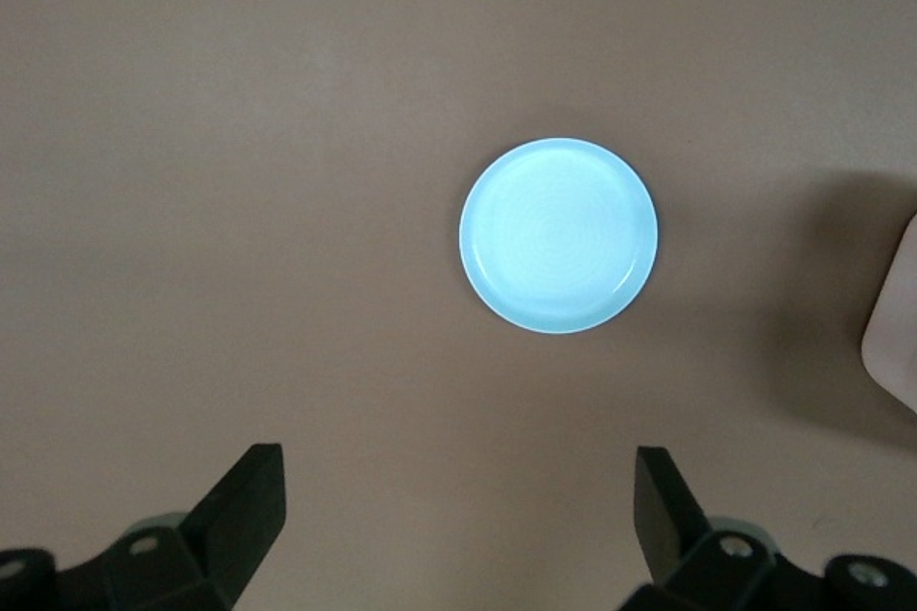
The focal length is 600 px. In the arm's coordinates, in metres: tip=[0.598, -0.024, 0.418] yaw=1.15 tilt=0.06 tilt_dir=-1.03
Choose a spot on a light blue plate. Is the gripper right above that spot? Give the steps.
Light blue plate: pixel (558, 218)
Going straight down, the gripper lands at: (500, 261)
Offset right in the picture ~ 0.056 m
Offset up in the picture ~ 0.041 m
Picture right, in the arm's axes = (cos(yaw), sin(yaw)) = (cos(1.15), sin(1.15)) = (0.408, 0.913)
Picture up, in the arm's axes = (-sin(yaw), cos(yaw)) = (-0.913, 0.408)
Move = offset right * picture right + offset up * picture up = 0.056 * (0.408, 0.913) + 0.041 * (-0.913, 0.408) = (-0.015, 0.068) m
Target = tip + move = (0.598, -0.024) + (-0.015, 0.068) = (0.583, 0.044) m
Distance to move = sqrt((-0.015)**2 + 0.068**2) = 0.070 m
Lined up (within 0.02 m)? 0.070 >= 0.02, so no
